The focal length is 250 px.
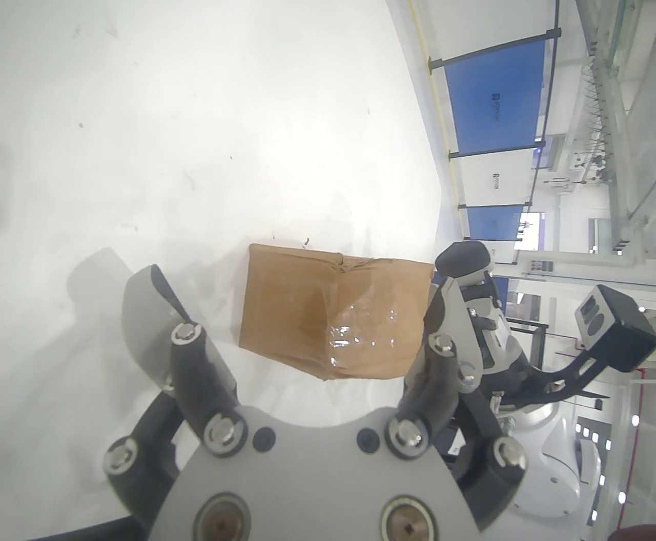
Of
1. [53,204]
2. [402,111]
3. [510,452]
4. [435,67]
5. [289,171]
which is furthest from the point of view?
[435,67]

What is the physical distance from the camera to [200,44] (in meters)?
0.138

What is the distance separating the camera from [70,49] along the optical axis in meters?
0.092

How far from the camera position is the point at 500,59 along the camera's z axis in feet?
7.487

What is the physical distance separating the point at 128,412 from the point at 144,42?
0.643ft

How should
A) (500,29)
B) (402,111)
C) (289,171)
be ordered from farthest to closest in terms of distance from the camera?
(500,29) → (402,111) → (289,171)

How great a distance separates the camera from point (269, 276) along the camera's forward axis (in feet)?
0.525

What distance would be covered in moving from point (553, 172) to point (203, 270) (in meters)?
8.231

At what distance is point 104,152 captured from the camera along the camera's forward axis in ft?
0.358

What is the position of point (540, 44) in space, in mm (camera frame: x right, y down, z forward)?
(2093, -2130, 2008)

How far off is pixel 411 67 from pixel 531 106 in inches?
63.10

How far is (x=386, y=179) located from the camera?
379mm

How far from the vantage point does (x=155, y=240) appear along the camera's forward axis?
0.431ft

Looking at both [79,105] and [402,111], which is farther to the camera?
[402,111]

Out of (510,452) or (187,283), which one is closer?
(510,452)

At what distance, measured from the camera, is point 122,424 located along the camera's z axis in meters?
0.125

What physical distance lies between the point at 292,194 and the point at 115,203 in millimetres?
131

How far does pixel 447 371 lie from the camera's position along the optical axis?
0.252 ft

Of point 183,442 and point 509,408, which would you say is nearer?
point 183,442

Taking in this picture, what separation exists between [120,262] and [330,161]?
0.209 metres

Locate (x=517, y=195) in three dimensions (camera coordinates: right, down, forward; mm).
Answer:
(3306, -1245, 3917)

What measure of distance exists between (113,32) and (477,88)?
3733 mm

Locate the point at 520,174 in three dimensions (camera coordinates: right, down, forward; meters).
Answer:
(3.038, -1.435, 3.523)
